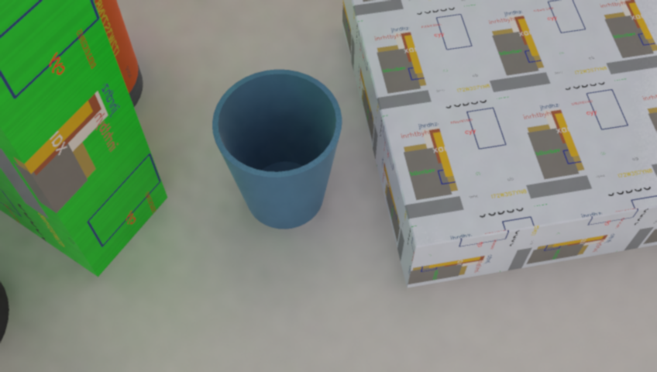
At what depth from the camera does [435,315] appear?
429 millimetres

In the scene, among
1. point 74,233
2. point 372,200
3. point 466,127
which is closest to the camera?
point 74,233

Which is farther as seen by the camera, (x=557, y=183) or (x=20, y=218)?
(x=20, y=218)

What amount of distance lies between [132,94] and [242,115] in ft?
0.324

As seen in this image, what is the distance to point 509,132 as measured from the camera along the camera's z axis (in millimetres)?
423

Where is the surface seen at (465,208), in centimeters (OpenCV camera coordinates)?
(6.9, 1.2, 40.1)

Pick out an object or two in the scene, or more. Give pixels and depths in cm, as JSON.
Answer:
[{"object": "cup", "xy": [278, 140], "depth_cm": 45.7}]

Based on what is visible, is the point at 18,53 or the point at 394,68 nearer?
the point at 18,53

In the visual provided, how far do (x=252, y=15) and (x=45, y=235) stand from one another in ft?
0.661

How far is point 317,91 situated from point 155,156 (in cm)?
12.3

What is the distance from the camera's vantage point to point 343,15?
1.687 ft

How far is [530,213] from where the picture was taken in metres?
0.400

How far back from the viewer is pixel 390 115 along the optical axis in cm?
42.9

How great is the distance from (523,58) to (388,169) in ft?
0.329

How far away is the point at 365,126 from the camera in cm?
49.0

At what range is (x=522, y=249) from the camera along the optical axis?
1.371 ft

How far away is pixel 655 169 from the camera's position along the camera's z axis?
0.412 m

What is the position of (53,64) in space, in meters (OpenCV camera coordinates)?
(-0.110, -0.049, 0.319)
